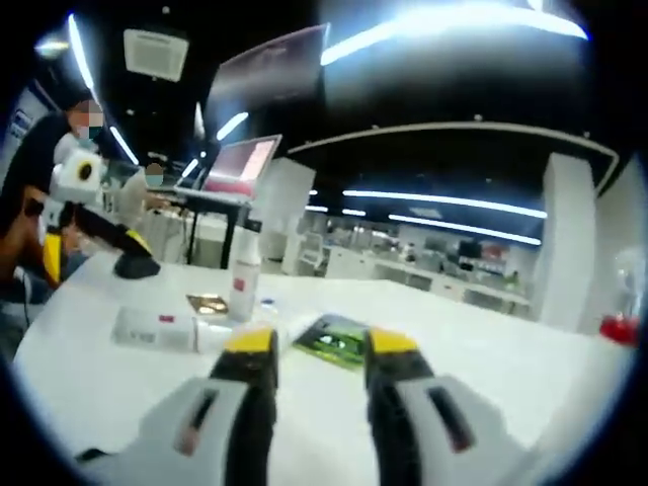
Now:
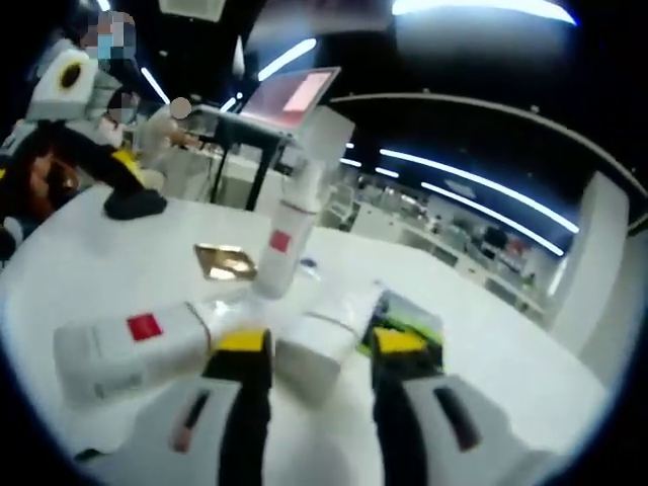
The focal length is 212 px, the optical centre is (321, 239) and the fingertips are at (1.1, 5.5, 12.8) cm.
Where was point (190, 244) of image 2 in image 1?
[183, 294]
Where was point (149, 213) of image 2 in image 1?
[149, 273]
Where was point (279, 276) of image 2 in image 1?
[241, 307]
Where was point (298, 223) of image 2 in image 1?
[248, 273]
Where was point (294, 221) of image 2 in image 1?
[245, 272]
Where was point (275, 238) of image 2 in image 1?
[236, 283]
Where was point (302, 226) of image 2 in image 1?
[251, 274]
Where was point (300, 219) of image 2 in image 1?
[249, 270]
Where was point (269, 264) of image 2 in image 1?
[234, 300]
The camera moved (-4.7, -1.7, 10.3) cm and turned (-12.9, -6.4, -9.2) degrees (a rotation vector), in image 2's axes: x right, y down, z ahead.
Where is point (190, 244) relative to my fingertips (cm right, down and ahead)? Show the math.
In image 1: (183, 294)
Lens distortion: too large to triangulate
Estimated depth ≈ 20.7 cm
Right of the camera ≈ -14.7 cm
Down from the camera ≈ 0.6 cm
From the fingertips = (right, down, depth) − fingertips = (-14.7, 0.6, 20.7) − (1.1, 5.5, 12.8) = (-15.8, -4.9, 7.9) cm
Between the fingers? no
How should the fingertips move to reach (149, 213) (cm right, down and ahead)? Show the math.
In image 1: (149, 273)
Lens distortion: too large to triangulate
Estimated depth ≈ 20.7 cm
Right of the camera ≈ -22.3 cm
Down from the camera ≈ -3.4 cm
From the fingertips = (right, down, depth) − fingertips = (-22.3, -3.4, 20.7) − (1.1, 5.5, 12.8) = (-23.4, -8.9, 7.9) cm
Between the fingers? no
